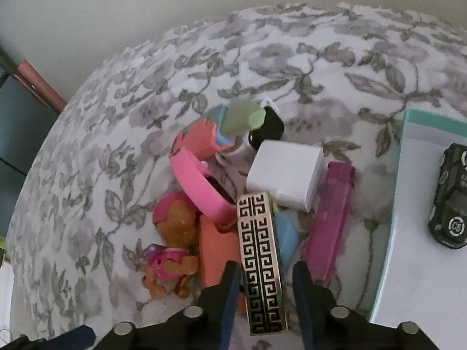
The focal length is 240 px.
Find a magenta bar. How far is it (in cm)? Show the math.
Location: (330, 219)
Opposite edges: (313, 218), (344, 226)
Span in pixels = √((344 - 313)² + (226 - 218)²) = 32 px
True span ≈ 2.0 cm
Depth = focal length × true span / span in pixels = 240 × 2.0 / 32 = 15.0 cm
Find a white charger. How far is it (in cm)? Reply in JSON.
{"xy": [286, 175], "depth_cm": 14.6}
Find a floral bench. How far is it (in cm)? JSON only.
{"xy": [298, 62], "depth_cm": 22.2}
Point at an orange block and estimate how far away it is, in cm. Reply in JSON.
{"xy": [215, 252], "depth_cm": 14.5}
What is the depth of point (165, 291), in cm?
14.9
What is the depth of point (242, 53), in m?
0.261
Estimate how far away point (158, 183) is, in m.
0.213
